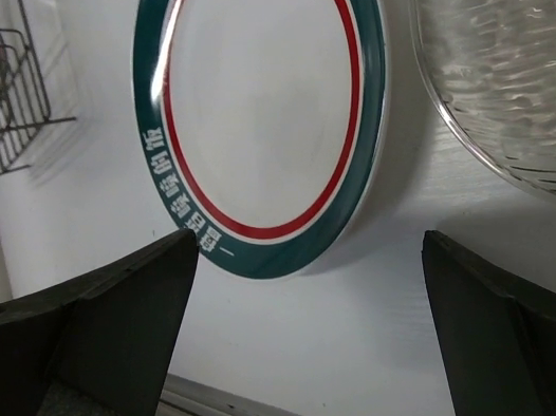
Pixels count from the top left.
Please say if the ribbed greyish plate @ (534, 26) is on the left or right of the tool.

Right.

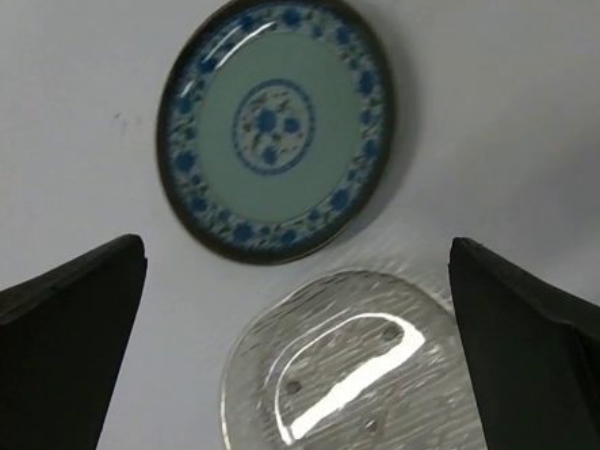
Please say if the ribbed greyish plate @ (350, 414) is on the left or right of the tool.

Right.

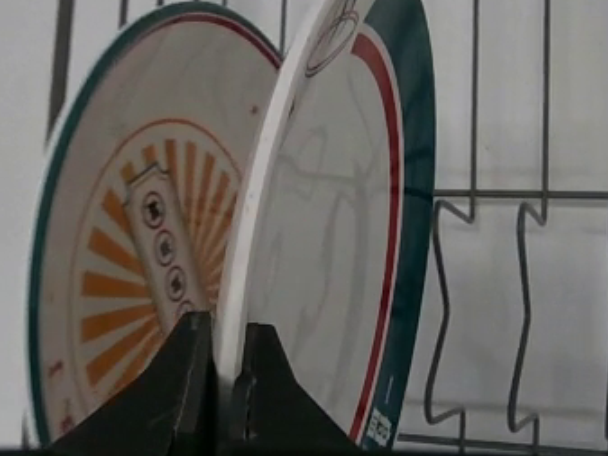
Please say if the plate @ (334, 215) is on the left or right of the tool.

Right.

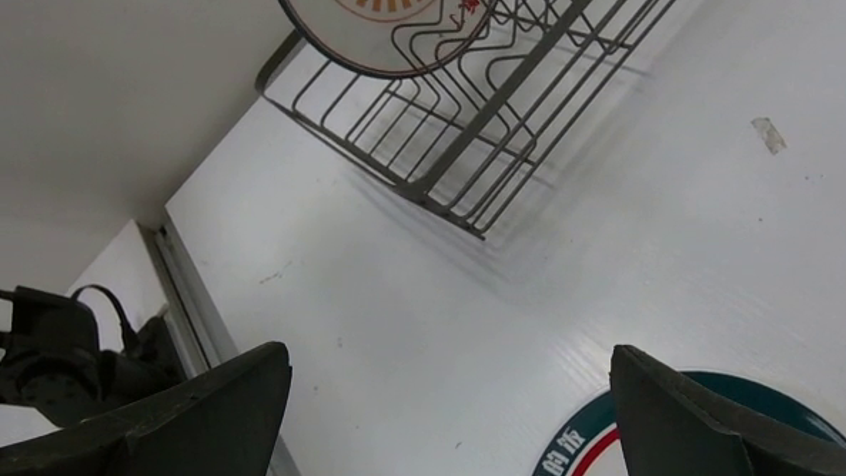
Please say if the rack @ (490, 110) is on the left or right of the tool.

Right.

